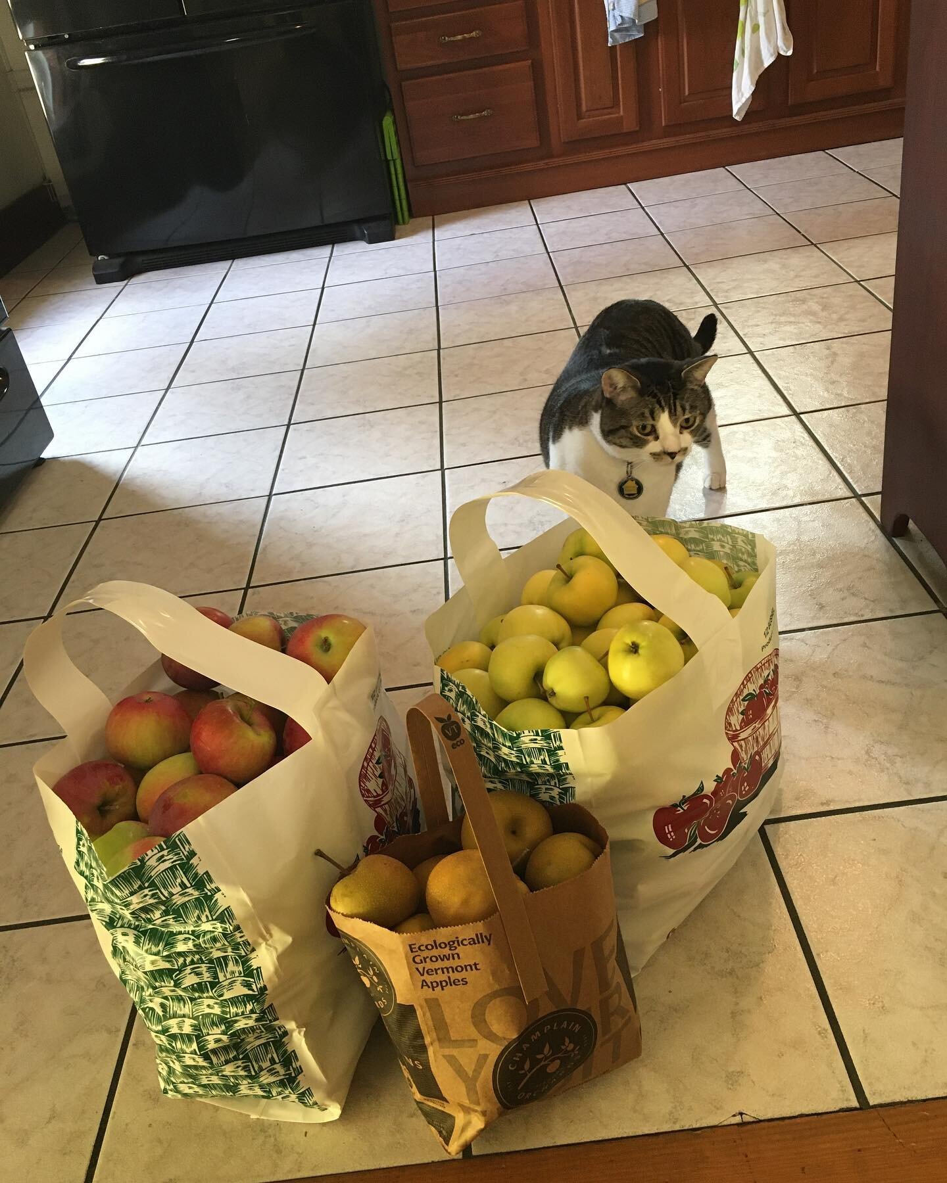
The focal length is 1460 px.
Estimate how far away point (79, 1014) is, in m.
1.353
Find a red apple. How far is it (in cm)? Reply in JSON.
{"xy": [187, 802], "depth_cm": 114.1}
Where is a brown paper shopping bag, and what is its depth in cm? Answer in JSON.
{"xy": [500, 964], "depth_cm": 107.4}
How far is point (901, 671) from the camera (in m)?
1.566
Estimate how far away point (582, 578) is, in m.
1.305
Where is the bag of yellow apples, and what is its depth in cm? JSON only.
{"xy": [621, 684], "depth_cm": 120.2}
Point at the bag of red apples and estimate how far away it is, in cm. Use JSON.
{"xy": [227, 838], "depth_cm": 109.2}
